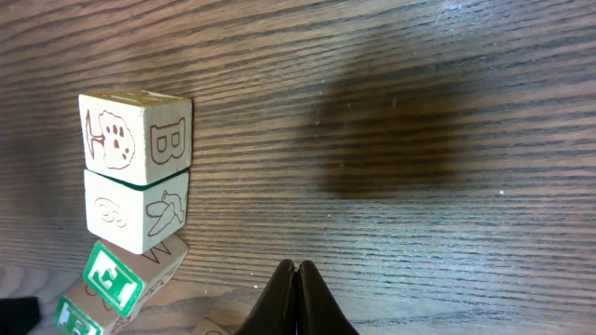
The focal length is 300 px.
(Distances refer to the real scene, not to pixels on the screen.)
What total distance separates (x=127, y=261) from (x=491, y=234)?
0.144m

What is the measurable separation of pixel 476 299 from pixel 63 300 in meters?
0.192

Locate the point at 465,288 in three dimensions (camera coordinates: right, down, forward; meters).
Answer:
(0.063, 0.045, 0.111)

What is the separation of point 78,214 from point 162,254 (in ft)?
0.254

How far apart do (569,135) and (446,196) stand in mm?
38

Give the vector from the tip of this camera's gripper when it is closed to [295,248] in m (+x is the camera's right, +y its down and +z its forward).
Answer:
(0.000, 0.001, 0.037)

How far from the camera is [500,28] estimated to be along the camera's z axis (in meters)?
0.086

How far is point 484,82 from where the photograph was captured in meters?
0.091

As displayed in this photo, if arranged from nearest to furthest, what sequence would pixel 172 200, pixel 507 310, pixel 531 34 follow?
pixel 531 34 < pixel 507 310 < pixel 172 200

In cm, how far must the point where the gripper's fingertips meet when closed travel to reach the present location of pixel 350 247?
3.6

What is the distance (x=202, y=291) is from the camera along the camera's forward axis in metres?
0.161

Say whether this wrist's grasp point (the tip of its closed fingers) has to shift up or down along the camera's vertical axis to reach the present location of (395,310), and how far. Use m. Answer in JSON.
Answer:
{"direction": "down", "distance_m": 0.025}

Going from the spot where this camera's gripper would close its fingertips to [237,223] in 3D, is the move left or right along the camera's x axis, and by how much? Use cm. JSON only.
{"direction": "left", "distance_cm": 2.7}

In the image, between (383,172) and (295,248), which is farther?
(295,248)

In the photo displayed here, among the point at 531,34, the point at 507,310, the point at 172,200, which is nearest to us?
the point at 531,34

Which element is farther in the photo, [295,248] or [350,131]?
[295,248]

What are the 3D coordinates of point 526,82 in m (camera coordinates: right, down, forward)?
(0.068, -0.025, 0.088)

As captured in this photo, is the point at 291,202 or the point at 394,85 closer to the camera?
the point at 394,85

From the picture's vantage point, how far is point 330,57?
105 mm

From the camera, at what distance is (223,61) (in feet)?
0.391

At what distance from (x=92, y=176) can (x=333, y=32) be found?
0.354 feet

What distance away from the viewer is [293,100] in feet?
0.373

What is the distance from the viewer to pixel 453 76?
0.094 m

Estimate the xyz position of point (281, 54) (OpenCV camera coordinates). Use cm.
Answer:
(-0.5, -4.1, 11.0)

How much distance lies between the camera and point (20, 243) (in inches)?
8.37

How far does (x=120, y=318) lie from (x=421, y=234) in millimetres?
154

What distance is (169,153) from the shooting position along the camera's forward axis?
12.1 centimetres
